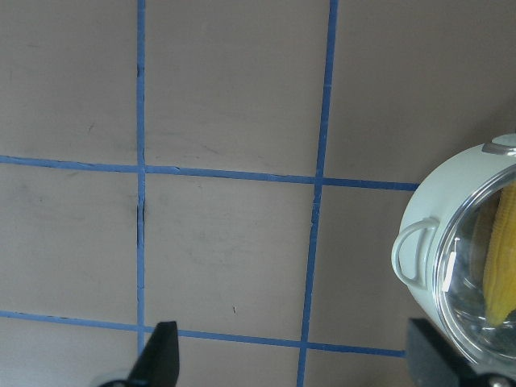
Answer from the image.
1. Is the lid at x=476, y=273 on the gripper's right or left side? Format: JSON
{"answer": "right"}
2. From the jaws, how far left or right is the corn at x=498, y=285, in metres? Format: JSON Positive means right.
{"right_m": 0.259}
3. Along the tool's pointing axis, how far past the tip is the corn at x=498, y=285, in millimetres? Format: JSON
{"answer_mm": 256}
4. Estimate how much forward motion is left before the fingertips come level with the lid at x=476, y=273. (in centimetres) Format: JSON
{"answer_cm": 27.5}
